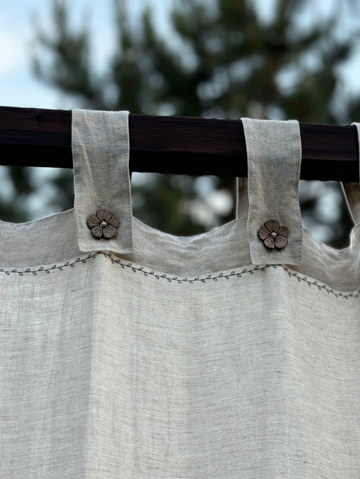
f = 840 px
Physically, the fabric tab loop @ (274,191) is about 0.14 m in length.
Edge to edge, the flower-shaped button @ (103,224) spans 0.03 m.
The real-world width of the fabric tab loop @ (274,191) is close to 0.05 m.
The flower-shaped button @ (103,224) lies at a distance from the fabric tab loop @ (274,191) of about 0.18 m.
